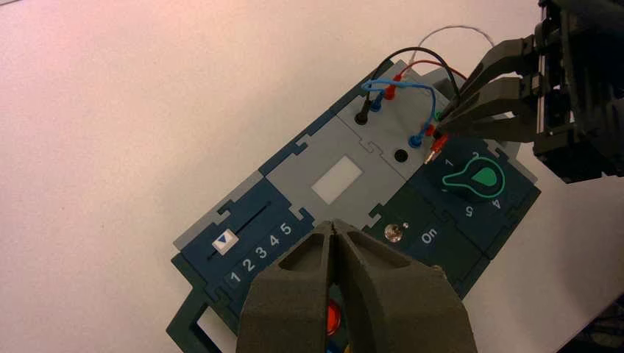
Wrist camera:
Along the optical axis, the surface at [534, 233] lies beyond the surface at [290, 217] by 11.7 cm.
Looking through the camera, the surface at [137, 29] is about 43.9 cm away.
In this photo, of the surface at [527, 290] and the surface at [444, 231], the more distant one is the surface at [527, 290].
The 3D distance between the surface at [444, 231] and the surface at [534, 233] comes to 19.3 cm.
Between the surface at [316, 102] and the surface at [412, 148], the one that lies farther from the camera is the surface at [316, 102].
